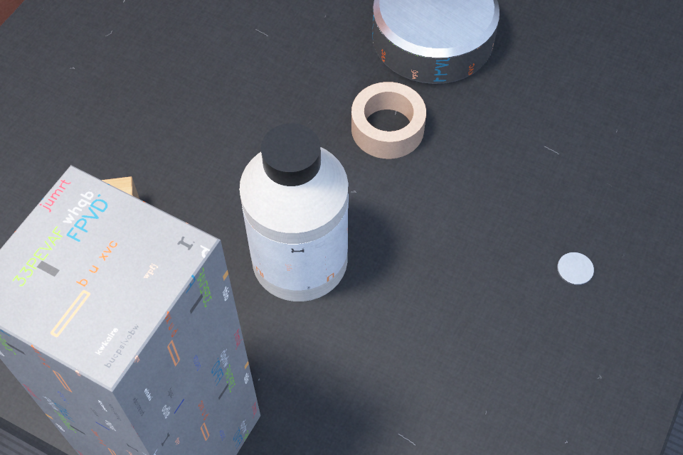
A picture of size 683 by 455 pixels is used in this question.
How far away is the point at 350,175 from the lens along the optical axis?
607 mm

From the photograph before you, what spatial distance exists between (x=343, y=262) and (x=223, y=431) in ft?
0.434

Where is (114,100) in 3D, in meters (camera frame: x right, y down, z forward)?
(-0.153, -0.086, 0.638)

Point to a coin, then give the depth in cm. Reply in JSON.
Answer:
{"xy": [575, 269], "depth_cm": 57.0}

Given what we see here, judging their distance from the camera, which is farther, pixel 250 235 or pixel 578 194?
pixel 578 194

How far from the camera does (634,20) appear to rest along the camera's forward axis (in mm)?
673

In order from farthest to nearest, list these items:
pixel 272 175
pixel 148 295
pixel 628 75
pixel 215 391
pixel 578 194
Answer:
pixel 628 75 → pixel 578 194 → pixel 272 175 → pixel 215 391 → pixel 148 295

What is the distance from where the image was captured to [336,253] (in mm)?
533

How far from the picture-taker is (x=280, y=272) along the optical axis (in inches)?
20.97

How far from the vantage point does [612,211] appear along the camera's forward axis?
23.35 inches

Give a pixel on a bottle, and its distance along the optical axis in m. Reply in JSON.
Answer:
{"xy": [296, 214], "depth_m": 0.487}

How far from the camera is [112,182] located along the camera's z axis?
57.1cm

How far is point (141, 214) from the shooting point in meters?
0.359

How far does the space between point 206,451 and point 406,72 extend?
0.978ft

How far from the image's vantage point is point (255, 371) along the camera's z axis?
540 millimetres

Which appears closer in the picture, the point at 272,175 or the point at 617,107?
the point at 272,175

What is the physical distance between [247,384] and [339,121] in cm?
21.9

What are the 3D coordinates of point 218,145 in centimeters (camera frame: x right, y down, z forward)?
(-8.1, -5.4, 61.9)

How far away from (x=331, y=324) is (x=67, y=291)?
23.4 centimetres
